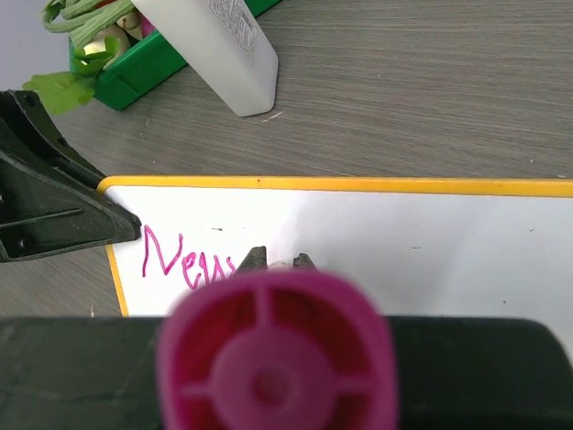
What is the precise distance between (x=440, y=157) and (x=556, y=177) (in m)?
0.079

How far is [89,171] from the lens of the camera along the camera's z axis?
23.2 centimetres

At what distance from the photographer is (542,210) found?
126mm

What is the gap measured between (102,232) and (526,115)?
0.316 m

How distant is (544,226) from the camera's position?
0.127m

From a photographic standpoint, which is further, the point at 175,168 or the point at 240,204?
the point at 175,168

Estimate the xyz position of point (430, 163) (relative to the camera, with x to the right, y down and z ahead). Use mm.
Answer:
(118, -42, 293)

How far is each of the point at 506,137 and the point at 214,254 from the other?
0.237 m

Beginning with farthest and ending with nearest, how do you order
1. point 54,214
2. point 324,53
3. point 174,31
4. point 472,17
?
point 324,53 > point 472,17 > point 174,31 > point 54,214

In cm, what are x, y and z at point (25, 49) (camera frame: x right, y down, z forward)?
(-41.2, -26.2, 56.1)

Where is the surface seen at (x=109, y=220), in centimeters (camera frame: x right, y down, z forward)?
(-10.7, 0.3, 21.6)

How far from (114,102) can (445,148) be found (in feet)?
1.342

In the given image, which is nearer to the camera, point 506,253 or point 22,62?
point 506,253

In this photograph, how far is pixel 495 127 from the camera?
0.921 feet

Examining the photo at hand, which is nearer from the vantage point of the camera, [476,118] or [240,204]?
[240,204]

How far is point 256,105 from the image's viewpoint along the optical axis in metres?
0.371

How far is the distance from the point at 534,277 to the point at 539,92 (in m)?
0.213

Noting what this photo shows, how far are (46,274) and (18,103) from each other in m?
0.293

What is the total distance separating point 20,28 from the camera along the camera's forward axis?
0.550 metres

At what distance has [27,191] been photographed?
21.2cm

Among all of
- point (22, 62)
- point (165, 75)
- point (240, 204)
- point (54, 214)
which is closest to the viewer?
point (240, 204)

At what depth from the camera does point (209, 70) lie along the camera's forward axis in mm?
324

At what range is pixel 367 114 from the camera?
0.332 meters
